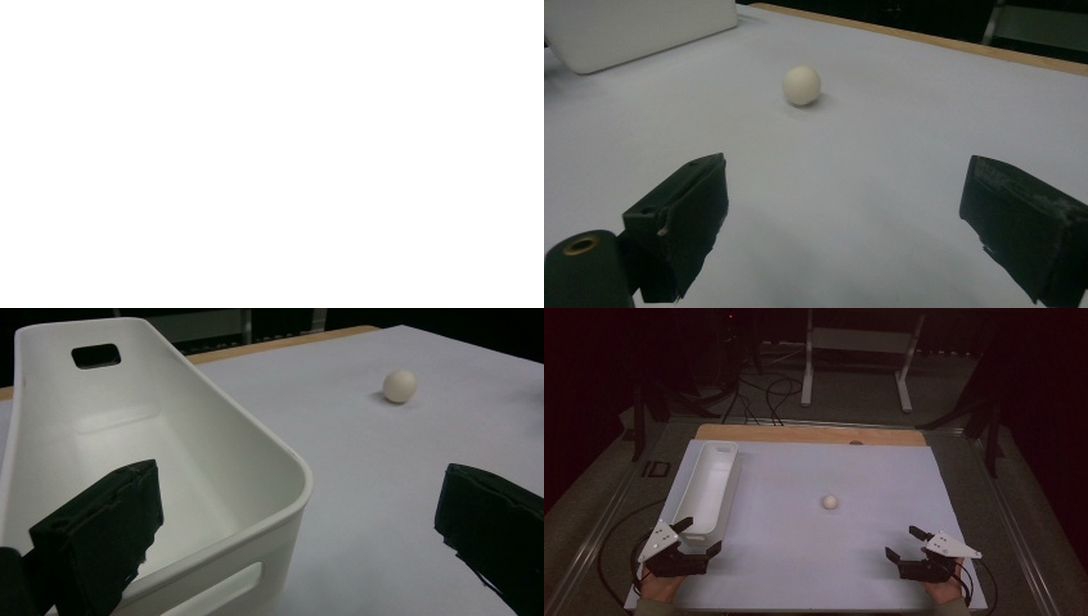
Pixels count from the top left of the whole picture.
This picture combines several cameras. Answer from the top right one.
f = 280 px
width of the ball near [801, 85]? Measure in cm. Round it. -> 4 centimetres
Camera-to-ball near [801, 85] range? Measure in cm. Round it. -> 27 centimetres
